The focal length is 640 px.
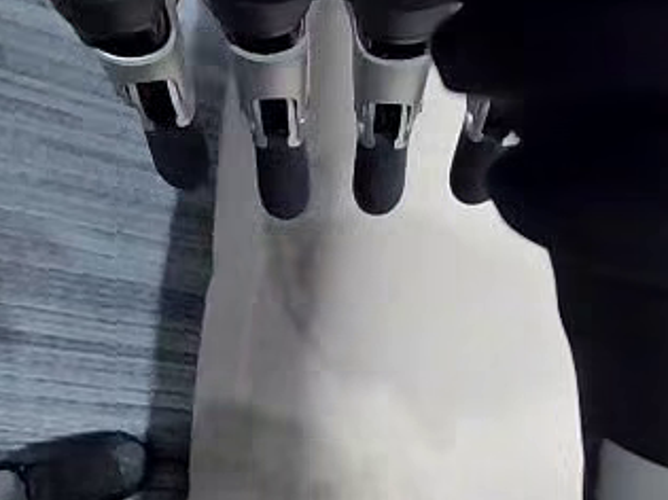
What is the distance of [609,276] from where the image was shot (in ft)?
0.19

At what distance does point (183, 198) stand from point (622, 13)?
62.1 cm

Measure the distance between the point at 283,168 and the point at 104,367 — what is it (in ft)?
1.58

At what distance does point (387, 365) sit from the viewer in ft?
0.92

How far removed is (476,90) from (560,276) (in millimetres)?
21

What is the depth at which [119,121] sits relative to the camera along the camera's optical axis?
2.100 feet

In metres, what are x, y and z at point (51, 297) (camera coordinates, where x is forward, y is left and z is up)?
(0.591, 0.244, -0.043)

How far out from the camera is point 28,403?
569 millimetres

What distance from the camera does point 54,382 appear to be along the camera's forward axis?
578 mm

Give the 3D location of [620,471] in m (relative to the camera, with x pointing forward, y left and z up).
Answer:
(0.065, -0.031, -0.024)

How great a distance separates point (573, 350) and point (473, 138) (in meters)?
0.09

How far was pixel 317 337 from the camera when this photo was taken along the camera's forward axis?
0.934ft

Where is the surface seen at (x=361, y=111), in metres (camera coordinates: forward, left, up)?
(0.165, -0.007, 0.035)

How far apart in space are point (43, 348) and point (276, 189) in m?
0.48

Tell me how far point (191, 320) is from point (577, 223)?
1.959 feet

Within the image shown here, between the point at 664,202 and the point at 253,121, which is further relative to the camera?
the point at 253,121

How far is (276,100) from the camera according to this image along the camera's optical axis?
6.16 inches

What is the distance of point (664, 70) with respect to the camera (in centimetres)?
4.8

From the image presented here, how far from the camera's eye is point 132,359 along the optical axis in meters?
0.60
